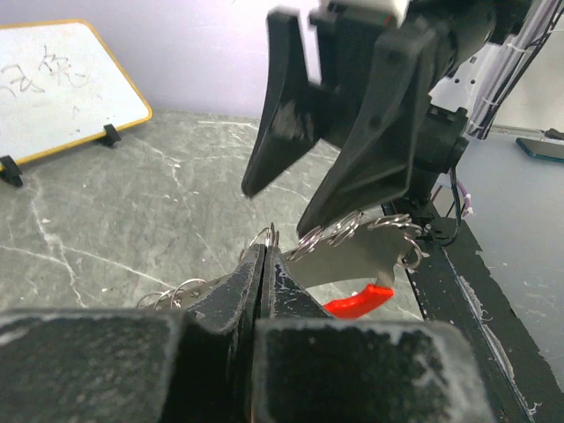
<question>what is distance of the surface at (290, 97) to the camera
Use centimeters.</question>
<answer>Around 23.2 centimeters.</answer>
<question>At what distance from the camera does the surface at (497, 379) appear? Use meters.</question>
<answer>Around 0.335 meters.</answer>
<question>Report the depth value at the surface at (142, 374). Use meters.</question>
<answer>Around 0.031 meters.</answer>
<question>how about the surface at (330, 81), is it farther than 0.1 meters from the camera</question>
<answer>Yes.</answer>
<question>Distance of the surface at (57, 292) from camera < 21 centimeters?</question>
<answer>No.</answer>
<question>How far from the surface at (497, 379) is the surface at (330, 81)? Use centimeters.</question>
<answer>Around 32.6 centimeters.</answer>
